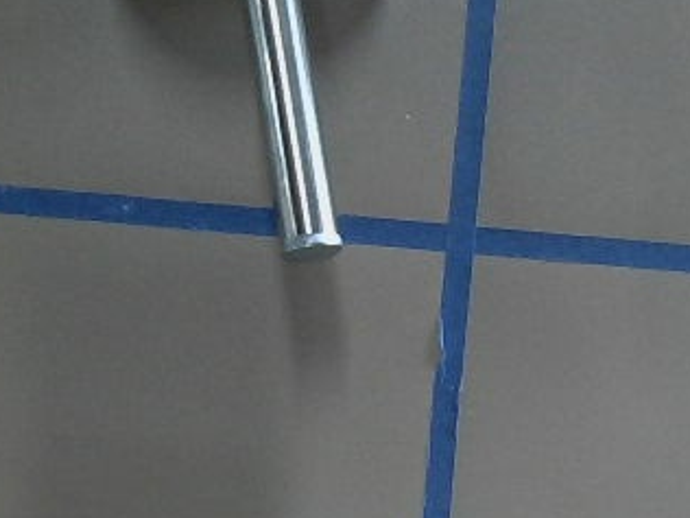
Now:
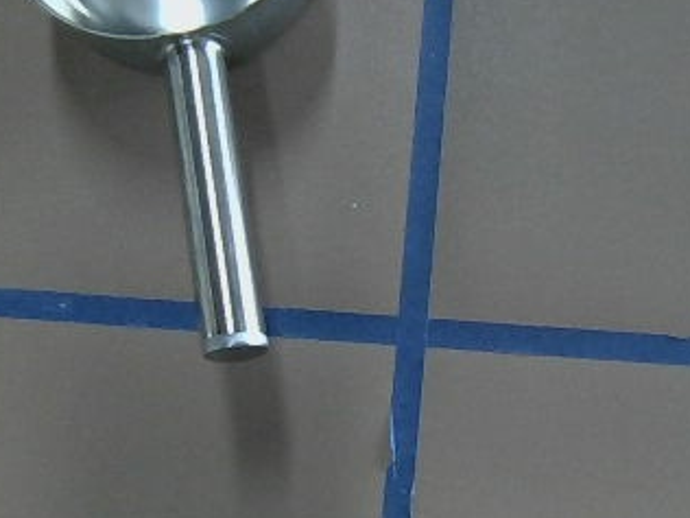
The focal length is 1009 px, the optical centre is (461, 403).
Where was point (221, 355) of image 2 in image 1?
[297, 254]
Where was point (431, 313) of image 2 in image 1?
[478, 222]
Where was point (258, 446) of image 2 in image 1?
[315, 345]
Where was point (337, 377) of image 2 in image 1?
[389, 280]
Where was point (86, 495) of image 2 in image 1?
[151, 389]
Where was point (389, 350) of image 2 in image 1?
[439, 256]
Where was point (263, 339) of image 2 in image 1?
[338, 240]
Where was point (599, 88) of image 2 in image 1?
[639, 9]
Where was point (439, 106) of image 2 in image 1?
[488, 22]
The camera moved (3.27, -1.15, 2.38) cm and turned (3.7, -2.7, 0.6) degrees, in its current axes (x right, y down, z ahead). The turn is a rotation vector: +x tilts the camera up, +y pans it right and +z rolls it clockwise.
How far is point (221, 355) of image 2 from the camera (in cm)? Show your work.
In image 1: (297, 254)
Lens distortion: small
Corrected for the turn = (297, 254) rotated by (-3.7, 2.7, -0.6) degrees = (345, 322)
Parallax in x = 345 - 221 = 124 px
Pixels from centre = 345 - 461 = -116 px
Depth = (focal length * move right - pixels from centre * move ahead) / parallax = (1009 * 3.27 - (-116) * 2.38) / 124 = (3299.43 - (-276.08)) / 124 = 3575.51 / 124 = 28.8 cm
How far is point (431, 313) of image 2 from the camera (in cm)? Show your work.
In image 1: (478, 222)
Lens distortion: small
Corrected for the turn = (478, 222) rotated by (-3.7, 2.7, -0.6) degrees = (524, 288)
Parallax in x = 524 - 431 = 93 px
Pixels from centre = 524 - 461 = 63 px
Depth = (focal length * move right - pixels from centre * move ahead) / parallax = (1009 * 3.27 - 63 * 2.38) / 93 = (3299.43 - 149.94) / 93 = 3149.49 / 93 = 33.9 cm
